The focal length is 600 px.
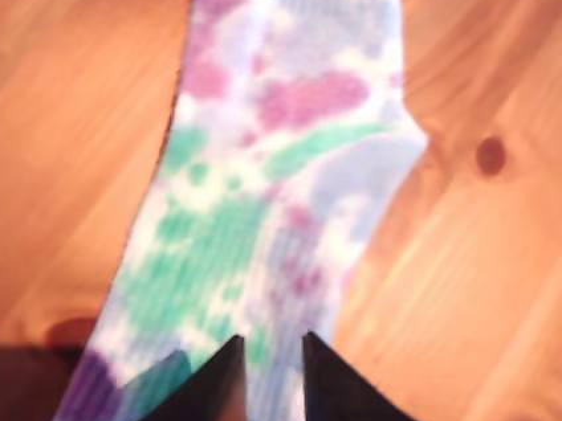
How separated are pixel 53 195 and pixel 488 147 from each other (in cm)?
15.0

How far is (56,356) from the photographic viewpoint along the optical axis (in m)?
0.184

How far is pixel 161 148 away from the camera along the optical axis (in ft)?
0.650

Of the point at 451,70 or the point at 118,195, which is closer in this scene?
the point at 118,195

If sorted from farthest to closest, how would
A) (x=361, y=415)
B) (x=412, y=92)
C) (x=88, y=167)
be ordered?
(x=412, y=92), (x=88, y=167), (x=361, y=415)

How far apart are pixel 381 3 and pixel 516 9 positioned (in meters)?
0.055

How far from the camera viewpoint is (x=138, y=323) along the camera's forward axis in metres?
0.183

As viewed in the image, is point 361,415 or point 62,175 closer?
point 361,415

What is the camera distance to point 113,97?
197mm

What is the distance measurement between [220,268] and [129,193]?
39 millimetres

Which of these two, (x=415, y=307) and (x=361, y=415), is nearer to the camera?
(x=361, y=415)

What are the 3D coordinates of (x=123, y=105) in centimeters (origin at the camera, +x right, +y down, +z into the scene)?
(-5.2, -3.5, 19.8)

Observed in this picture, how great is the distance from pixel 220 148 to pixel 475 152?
9.1 cm

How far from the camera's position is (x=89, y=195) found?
192mm

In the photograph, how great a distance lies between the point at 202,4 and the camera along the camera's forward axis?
201 mm

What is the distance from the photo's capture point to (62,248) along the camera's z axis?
188 millimetres

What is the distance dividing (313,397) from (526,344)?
0.411 ft

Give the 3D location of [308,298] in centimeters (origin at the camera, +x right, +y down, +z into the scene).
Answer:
(0.8, 2.5, 17.1)

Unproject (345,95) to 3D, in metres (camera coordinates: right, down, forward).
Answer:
(0.021, -0.038, 0.200)

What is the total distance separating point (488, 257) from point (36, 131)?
0.158 m

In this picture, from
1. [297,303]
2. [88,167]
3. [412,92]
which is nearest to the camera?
[297,303]

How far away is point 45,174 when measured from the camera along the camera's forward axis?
0.625ft

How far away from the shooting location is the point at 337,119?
19.7cm
